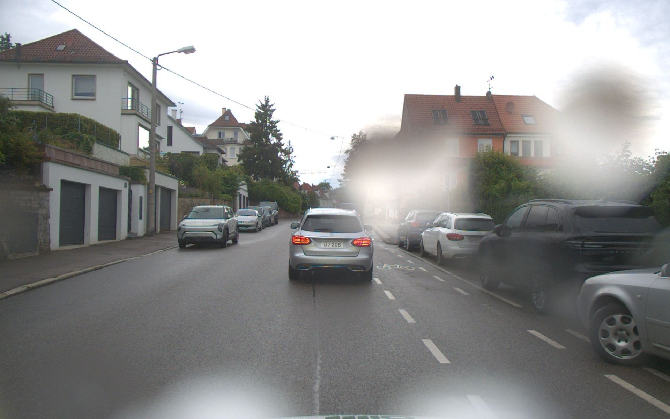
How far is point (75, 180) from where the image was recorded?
18965 mm

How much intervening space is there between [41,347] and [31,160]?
11.8 metres

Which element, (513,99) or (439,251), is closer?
(439,251)

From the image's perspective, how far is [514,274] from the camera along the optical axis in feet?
32.5

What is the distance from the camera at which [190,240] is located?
2138cm

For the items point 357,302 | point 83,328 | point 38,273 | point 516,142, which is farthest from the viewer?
point 516,142

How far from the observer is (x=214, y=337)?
688 centimetres

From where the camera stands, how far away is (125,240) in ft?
76.8

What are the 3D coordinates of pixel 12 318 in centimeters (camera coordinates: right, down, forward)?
(-478, 156, 820)

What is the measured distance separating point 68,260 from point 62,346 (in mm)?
9962

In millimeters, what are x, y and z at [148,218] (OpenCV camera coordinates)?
(-9119, 579, 26759)

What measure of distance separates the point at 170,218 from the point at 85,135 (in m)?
7.54

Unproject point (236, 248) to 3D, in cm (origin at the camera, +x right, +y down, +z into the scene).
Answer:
(-389, 150, 2113)

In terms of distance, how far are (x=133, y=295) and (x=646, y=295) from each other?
26.7 feet

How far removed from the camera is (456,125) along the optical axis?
5654 cm

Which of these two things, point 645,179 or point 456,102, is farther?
point 456,102

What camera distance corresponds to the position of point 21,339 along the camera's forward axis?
22.6 ft

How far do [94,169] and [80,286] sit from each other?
10284mm

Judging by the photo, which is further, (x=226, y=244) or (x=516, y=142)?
(x=516, y=142)

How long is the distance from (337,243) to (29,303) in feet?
17.7

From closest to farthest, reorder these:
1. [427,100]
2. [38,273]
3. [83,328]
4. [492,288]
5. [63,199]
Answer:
1. [83,328]
2. [492,288]
3. [38,273]
4. [63,199]
5. [427,100]

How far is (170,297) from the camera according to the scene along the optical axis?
9.77 metres

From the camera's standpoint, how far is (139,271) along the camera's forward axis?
14.0 metres
